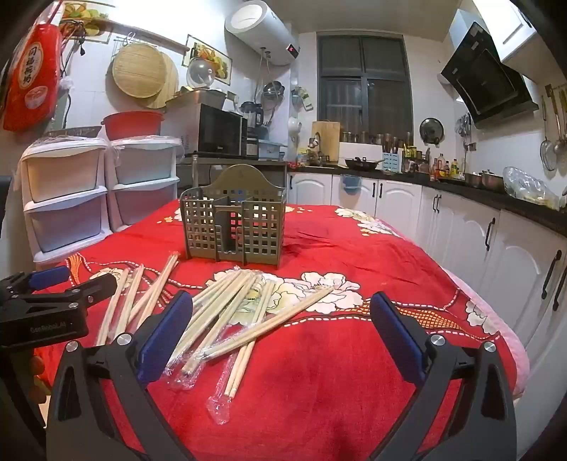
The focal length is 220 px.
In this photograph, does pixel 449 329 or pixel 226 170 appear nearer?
pixel 449 329

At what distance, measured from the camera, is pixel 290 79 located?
6.440ft

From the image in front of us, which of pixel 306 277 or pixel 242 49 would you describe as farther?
pixel 242 49

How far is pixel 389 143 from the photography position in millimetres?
2056

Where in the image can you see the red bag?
[33,78]

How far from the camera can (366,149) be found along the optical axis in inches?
84.82

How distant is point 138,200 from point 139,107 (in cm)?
60.3

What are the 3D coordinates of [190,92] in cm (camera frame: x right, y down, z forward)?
(-47.7, -73.3, 88.9)

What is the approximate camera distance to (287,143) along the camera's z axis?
7.134ft

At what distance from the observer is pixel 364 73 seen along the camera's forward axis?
6.574 ft

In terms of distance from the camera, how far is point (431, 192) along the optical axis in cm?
135.2

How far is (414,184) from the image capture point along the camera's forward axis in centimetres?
159.0

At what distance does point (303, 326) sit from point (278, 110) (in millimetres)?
2345

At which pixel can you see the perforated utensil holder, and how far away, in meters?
(234,220), 0.384 meters

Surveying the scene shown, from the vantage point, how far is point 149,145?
0.68m

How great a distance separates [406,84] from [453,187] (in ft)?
5.93

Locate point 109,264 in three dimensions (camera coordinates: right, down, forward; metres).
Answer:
(-0.322, 0.058, 0.310)

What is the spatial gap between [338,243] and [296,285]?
0.576 ft
